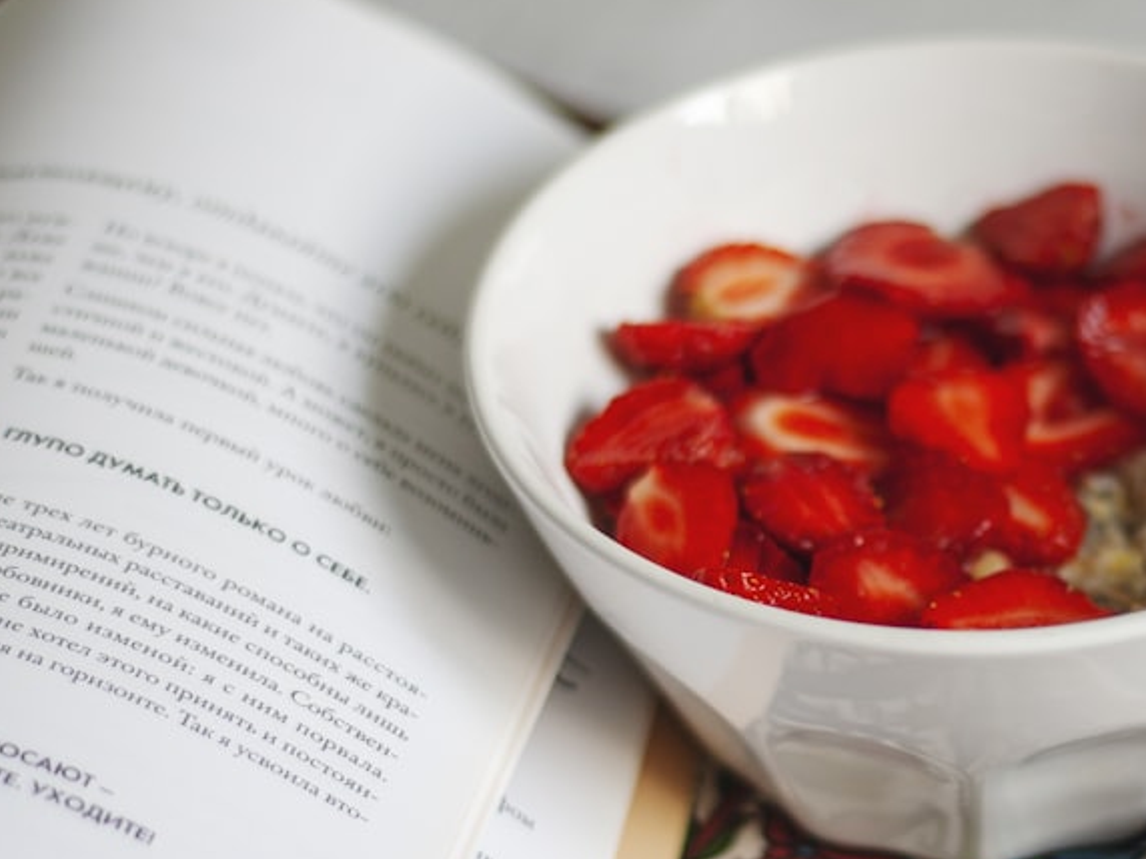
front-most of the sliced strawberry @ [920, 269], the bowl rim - The bowl rim
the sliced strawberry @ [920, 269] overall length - 0.034 m
